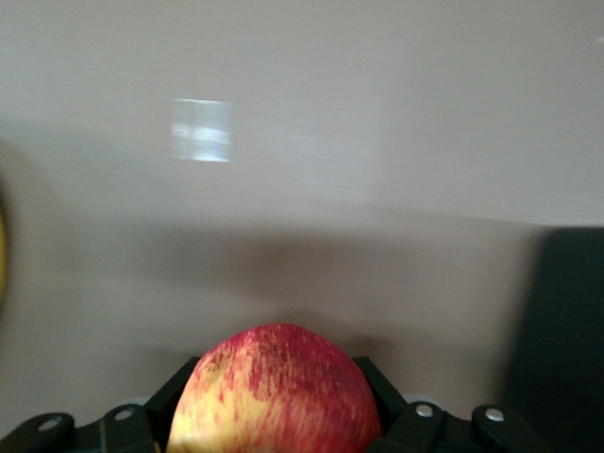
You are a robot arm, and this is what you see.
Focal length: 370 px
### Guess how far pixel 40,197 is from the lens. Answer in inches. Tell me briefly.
About 7.1 in from the camera.

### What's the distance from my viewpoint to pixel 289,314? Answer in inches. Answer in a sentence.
I'd say 7.5 in.

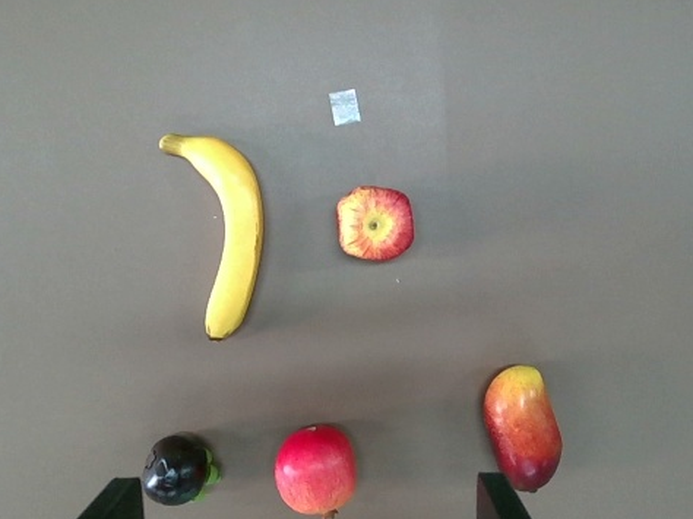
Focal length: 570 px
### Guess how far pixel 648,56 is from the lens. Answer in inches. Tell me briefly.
About 20.5 in from the camera.

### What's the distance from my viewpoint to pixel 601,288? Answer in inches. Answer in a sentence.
I'd say 21.4 in.

